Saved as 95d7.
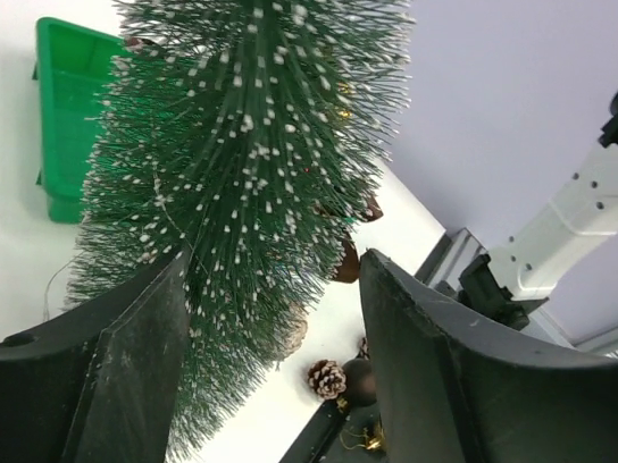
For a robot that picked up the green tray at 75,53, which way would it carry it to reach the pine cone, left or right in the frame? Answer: right
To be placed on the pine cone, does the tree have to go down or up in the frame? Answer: down
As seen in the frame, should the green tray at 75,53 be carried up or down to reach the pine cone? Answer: down
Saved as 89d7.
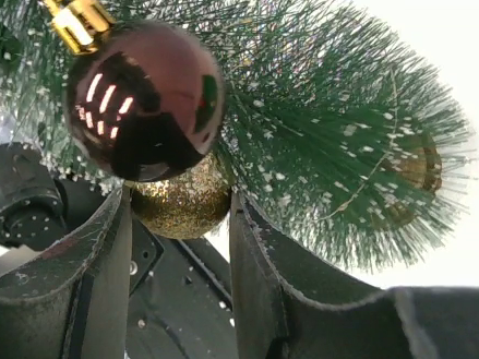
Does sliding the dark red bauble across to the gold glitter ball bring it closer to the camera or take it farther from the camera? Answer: farther
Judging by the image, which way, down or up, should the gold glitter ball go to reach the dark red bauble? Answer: up
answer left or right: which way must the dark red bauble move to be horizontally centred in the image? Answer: right
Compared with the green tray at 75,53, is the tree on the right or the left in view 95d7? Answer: right
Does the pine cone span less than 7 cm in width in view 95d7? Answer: yes
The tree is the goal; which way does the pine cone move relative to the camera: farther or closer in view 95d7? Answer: closer
